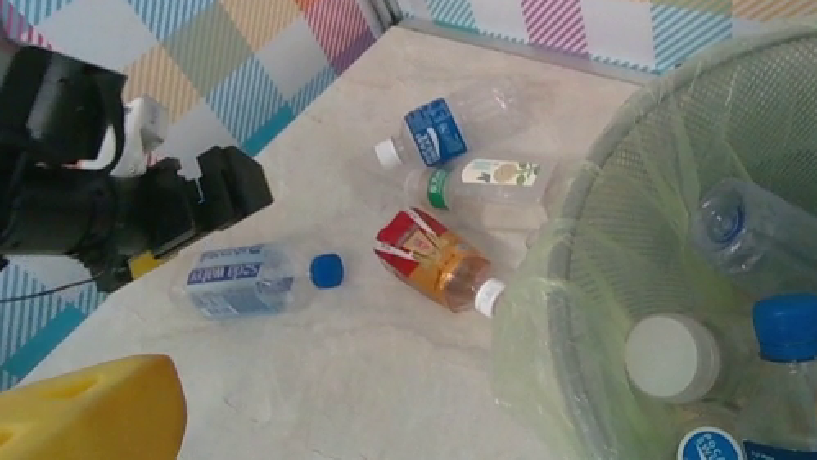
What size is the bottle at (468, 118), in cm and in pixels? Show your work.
Actual size ≈ 16.5 cm
Opposite edges: (378, 156), (522, 96)
Size in the image = √((522 - 378)² + (156 - 96)²) = 156 px
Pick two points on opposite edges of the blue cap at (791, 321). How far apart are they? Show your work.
Actual size ≈ 2.7 cm
Opposite edges: (790, 296), (795, 361)
Size in the image = √((795 - 790)² + (361 - 296)²) = 65 px
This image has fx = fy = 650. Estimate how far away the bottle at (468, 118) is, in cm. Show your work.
Depth = focal length · actual size / size in the image = 650 · 16.5 / 156 = 68.8 cm
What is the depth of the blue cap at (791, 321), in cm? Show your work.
Depth = focal length · actual size / size in the image = 650 · 2.7 / 65 = 27.0 cm
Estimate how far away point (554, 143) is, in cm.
67.8
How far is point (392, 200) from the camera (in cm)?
68.4
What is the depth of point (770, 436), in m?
0.261
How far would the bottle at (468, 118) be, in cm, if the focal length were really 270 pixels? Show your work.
Depth = focal length · actual size / size in the image = 270 · 16.5 / 156 = 28.6 cm
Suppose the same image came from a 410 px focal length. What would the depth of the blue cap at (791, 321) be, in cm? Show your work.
Depth = focal length · actual size / size in the image = 410 · 2.7 / 65 = 17.0 cm
